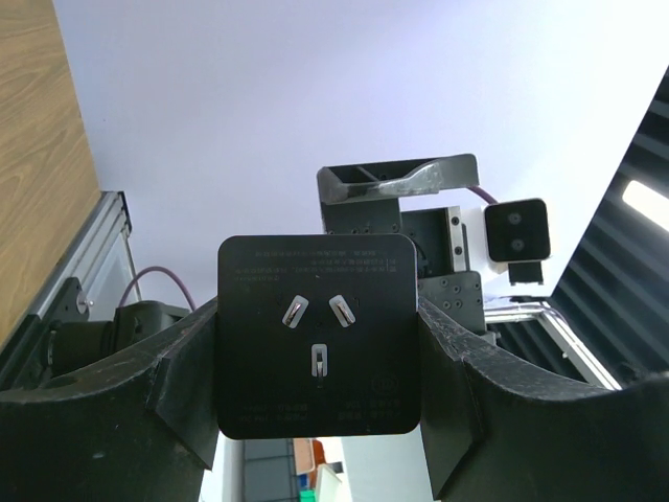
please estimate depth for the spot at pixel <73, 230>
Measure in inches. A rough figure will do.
21 in.
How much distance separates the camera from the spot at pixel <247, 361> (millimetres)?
120 mm.
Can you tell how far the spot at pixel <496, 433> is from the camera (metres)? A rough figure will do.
0.07 m.
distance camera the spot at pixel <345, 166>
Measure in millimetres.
243 mm.
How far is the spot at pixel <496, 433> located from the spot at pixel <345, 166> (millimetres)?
195 mm.
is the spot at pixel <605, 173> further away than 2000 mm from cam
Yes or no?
No.
